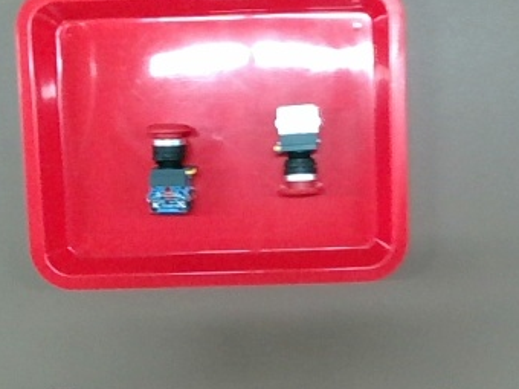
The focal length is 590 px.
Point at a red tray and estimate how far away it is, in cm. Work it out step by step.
Pixel: (205, 54)
Endpoints: (24, 138), (404, 127)
Size in the image = √((404 − 24)² + (138 − 127)²) = 380 px
Physical size ≈ 33.0 cm
Depth = focal length × physical size ÷ size in the image = 590 × 33.0 ÷ 380 = 51.2 cm
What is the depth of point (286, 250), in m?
0.55
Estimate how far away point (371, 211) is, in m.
0.54
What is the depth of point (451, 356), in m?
0.56
